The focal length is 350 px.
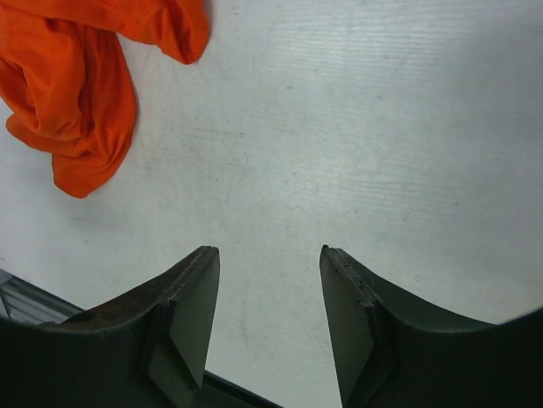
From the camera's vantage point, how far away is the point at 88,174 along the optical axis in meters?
0.385

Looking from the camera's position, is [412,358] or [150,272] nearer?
[412,358]

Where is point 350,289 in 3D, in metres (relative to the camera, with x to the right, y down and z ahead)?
(0.022, 0.024, 0.096)

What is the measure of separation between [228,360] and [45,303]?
0.388 metres

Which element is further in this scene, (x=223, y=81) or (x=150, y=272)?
(x=150, y=272)

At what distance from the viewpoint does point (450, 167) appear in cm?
23.3

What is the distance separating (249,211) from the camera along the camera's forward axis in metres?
0.323

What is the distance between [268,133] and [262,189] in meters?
0.051

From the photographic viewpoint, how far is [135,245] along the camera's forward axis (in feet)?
1.377

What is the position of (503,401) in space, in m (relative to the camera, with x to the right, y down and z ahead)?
(0.026, 0.022, 0.039)

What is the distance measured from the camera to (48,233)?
0.504 meters

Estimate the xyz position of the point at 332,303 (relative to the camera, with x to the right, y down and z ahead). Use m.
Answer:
(0.022, 0.036, 0.126)

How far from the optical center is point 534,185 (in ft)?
0.705

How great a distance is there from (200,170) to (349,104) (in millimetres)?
155

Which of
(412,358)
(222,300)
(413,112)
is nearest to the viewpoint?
(412,358)

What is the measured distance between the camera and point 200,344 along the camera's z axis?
11.4cm

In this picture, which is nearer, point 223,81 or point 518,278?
point 518,278

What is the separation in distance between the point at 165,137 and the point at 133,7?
112mm

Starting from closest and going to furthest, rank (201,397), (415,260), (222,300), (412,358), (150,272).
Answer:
(412,358), (415,260), (222,300), (150,272), (201,397)

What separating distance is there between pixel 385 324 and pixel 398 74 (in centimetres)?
20.1

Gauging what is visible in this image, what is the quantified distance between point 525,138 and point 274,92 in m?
0.171

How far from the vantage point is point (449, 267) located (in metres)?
0.257

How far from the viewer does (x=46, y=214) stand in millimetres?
489
